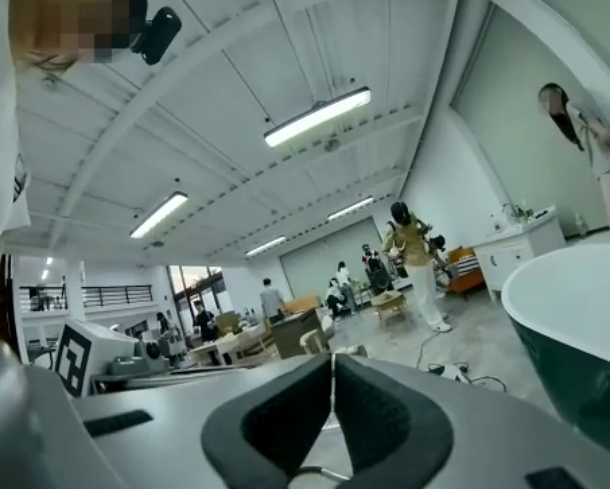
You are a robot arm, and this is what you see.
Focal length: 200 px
Taking depth into account, the spot at pixel <158, 150> and the spot at pixel <401, 354> are 3.40 m apart.
How much farther the spot at pixel <283, 201> is than the spot at pixel <313, 128> from the camera: 1.59 m.
The spot at pixel <370, 181> sits 4.18 m from the camera.
Comparing the spot at pixel <399, 89> with the spot at pixel <501, 132>, the object at greater depth is the spot at pixel <399, 89>.
In camera coordinates, the spot at pixel <401, 354> has a depth of 1.82 m.
The Euclidean distance from the spot at pixel <501, 132> to the spot at pixel <283, 201> measures 3.63 m.
The spot at pixel <158, 150> lies at roughly 1.90 m from the camera.
